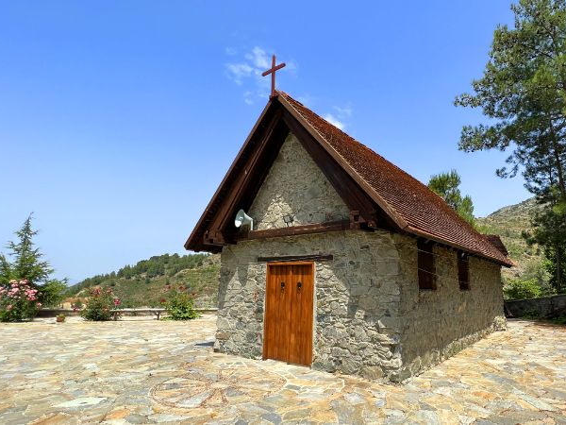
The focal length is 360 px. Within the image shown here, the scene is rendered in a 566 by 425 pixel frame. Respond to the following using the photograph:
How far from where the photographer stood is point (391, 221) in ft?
22.8

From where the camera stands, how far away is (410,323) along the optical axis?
729 centimetres

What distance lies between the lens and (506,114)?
19844 millimetres

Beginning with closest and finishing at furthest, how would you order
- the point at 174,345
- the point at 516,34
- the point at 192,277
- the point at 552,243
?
the point at 174,345
the point at 516,34
the point at 552,243
the point at 192,277

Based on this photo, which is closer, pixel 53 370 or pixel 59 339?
pixel 53 370

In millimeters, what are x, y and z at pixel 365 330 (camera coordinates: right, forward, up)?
(1665, 7224, -2362)

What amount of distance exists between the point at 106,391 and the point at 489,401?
651 centimetres

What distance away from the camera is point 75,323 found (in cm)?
1824

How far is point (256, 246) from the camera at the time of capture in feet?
31.5

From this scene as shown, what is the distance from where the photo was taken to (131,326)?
1725cm

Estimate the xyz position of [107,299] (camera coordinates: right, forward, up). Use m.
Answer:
(-9.65, 20.18, -4.79)

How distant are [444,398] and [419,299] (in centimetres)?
217

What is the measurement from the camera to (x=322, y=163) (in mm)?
8171

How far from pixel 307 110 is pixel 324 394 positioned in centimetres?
735

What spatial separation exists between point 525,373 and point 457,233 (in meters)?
3.86

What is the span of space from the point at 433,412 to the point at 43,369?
8.08m

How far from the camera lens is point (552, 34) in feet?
59.8

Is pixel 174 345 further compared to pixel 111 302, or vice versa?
pixel 111 302

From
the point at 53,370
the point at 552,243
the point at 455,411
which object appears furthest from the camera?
the point at 552,243

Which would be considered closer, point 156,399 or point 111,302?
point 156,399

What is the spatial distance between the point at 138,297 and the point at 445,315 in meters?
34.6

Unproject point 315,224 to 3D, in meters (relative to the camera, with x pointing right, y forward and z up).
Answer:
(0.76, 8.36, -0.27)

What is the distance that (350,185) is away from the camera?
7548mm
